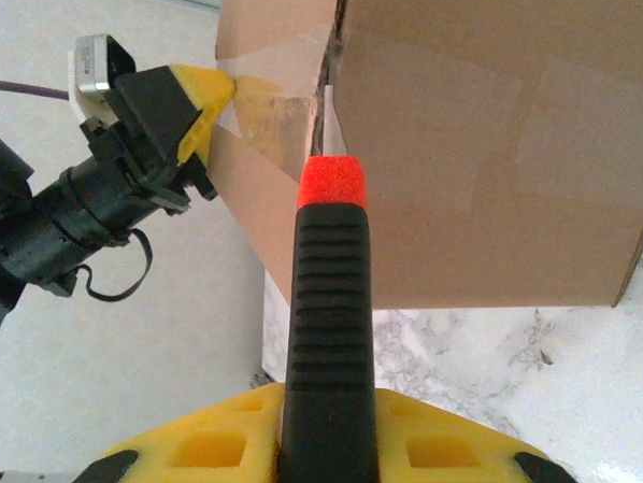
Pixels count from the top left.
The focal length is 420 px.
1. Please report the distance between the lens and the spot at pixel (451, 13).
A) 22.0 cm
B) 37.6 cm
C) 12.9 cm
C) 12.9 cm
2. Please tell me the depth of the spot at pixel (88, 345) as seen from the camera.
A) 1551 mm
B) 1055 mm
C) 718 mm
C) 718 mm
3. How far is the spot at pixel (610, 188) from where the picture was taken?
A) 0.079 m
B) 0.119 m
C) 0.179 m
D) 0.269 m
C) 0.179 m
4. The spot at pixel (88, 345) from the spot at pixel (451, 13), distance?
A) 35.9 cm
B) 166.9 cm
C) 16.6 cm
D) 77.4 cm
D) 77.4 cm
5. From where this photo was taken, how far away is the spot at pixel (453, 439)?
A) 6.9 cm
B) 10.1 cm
A) 6.9 cm
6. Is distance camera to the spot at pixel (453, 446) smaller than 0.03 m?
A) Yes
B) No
B) No
